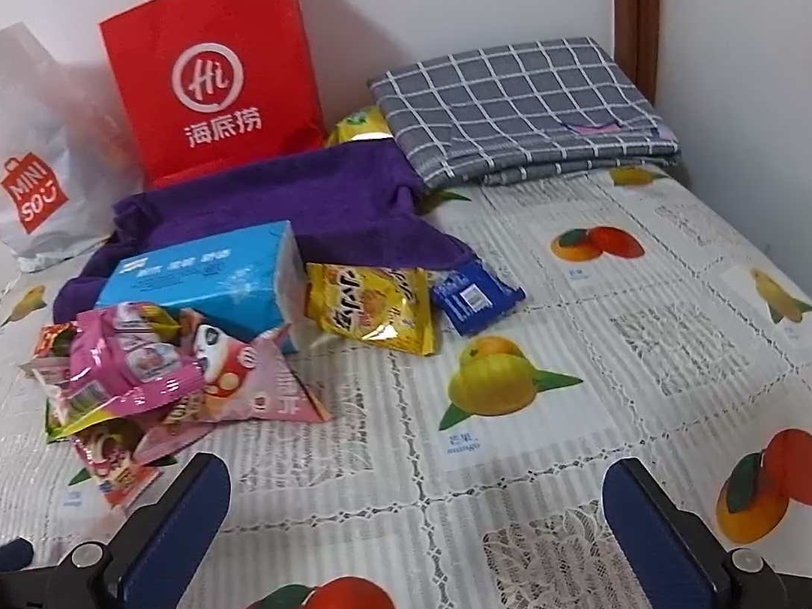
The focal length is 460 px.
Is the yellow biscuit bag at <370, 304> too wide for a 0.03 meters grip?
(a) No (b) Yes
b
Tell me whether the white Miniso plastic bag at <46, 163> has to head closer to the camera or farther from the camera to reach the blue tissue pack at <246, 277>.
(a) farther (b) closer
b
right or left: where does the purple cloth at <346, 199> have to go to get to the small dark blue foil packet?
(a) left (b) right
b
Considering the location of the purple cloth at <346, 199>, what displacement along the camera's left/right, up/down and forward/back would the white Miniso plastic bag at <46, 163> need to reach it?
(a) 0.379 meters to the right, 0.071 meters up, 0.054 meters forward (b) 0.379 meters to the left, 0.071 meters up, 0.054 meters forward (c) 0.379 meters to the left, 0.071 meters down, 0.054 meters forward (d) 0.379 meters to the right, 0.071 meters down, 0.054 meters forward
d
